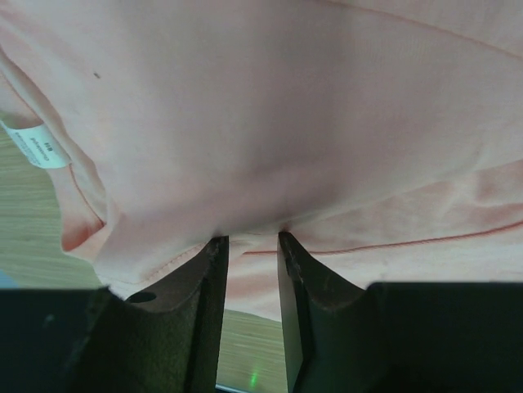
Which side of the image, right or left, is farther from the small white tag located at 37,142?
Right.

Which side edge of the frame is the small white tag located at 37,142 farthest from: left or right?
Right.

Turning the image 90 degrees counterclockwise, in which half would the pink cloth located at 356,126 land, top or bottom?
Top.

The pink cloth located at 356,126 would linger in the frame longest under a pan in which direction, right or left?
Right.

